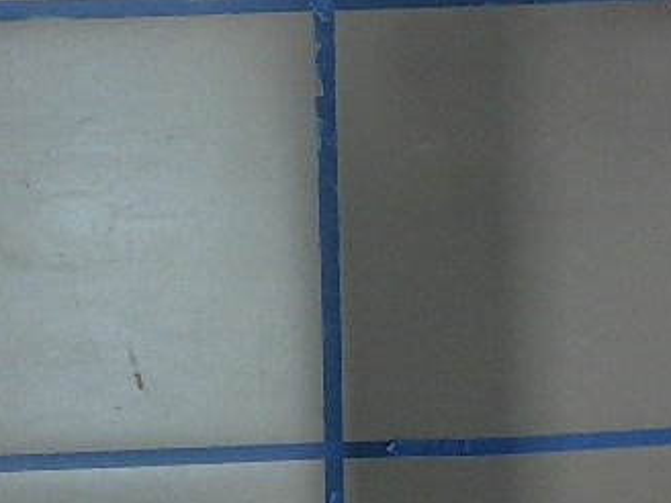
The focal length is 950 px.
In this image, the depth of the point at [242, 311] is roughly 20 inches.
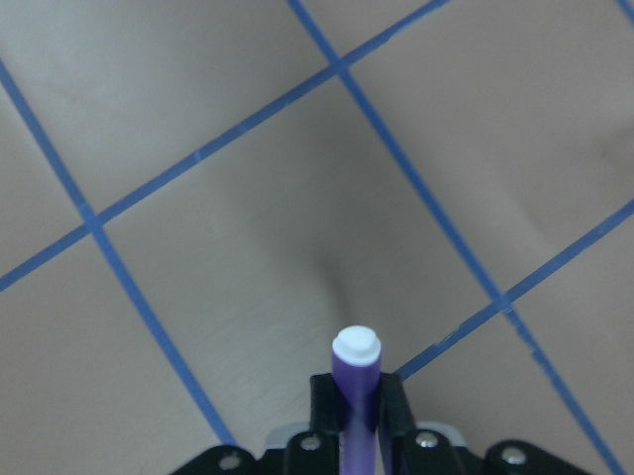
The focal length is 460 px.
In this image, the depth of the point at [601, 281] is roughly 15 inches.
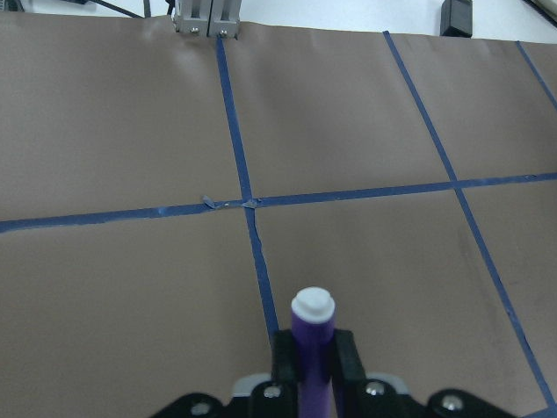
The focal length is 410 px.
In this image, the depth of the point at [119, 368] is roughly 12 inches.
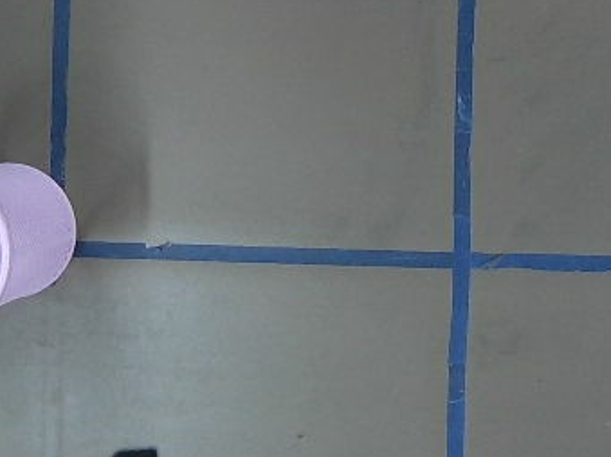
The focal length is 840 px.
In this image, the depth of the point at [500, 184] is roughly 19 inches.
